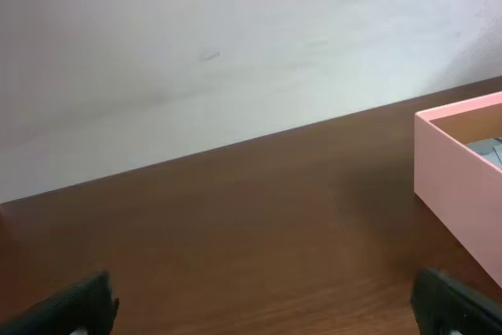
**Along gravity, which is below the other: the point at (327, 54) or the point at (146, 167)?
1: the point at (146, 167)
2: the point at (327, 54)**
1

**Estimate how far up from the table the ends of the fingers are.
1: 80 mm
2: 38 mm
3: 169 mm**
3

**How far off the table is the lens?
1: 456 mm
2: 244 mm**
2

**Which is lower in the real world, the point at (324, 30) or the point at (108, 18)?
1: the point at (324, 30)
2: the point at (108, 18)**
1

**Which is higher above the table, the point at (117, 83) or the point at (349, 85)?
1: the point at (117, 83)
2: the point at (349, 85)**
1

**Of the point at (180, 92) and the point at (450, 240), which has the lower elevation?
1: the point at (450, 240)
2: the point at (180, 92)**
1

